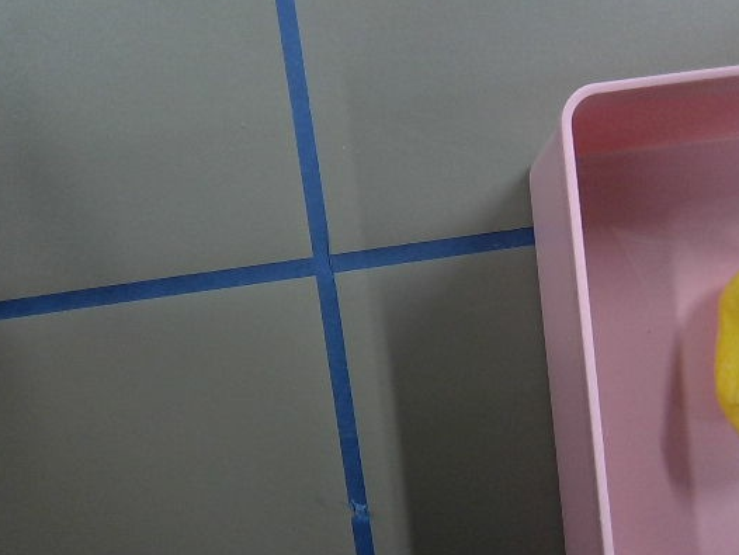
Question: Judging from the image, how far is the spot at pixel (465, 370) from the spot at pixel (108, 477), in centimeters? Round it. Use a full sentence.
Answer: distance from the spot at pixel (465, 370) to the spot at pixel (108, 477) is roughly 20 cm

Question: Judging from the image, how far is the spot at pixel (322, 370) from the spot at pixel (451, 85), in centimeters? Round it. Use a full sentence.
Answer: distance from the spot at pixel (322, 370) to the spot at pixel (451, 85) is roughly 17 cm

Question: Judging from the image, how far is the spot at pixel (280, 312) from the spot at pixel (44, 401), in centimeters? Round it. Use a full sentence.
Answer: distance from the spot at pixel (280, 312) to the spot at pixel (44, 401) is roughly 14 cm

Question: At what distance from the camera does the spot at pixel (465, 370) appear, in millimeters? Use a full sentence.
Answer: The camera is separated from the spot at pixel (465, 370) by 350 mm.

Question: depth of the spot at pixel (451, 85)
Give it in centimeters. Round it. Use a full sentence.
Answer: From the lens, the spot at pixel (451, 85) is about 35 cm away.

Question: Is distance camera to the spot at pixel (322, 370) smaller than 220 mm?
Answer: No.

